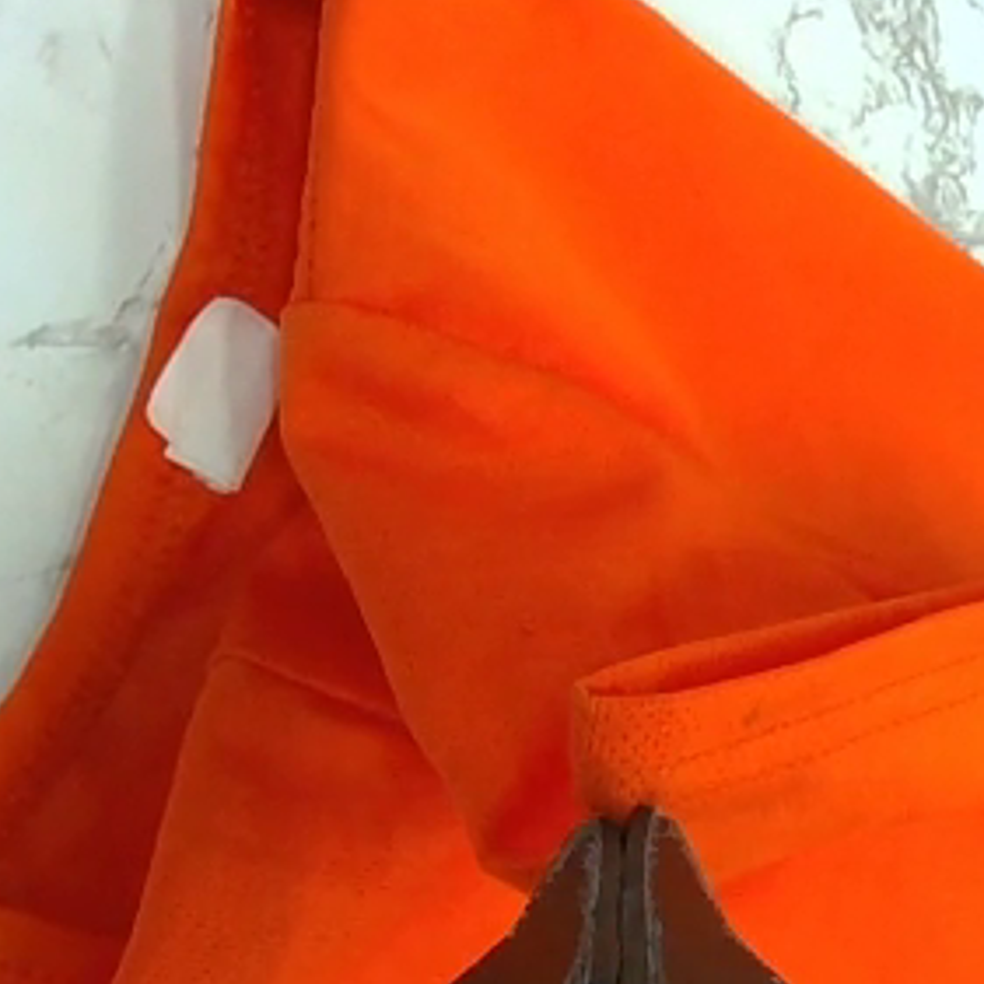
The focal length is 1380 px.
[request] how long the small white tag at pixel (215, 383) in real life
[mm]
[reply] 27 mm
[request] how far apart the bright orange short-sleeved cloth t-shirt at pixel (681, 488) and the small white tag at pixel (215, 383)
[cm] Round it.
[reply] 8 cm
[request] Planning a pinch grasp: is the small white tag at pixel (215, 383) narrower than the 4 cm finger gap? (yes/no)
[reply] yes
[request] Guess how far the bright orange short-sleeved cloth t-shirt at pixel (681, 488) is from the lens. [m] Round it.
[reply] 0.24 m
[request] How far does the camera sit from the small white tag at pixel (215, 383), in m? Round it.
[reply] 0.21 m
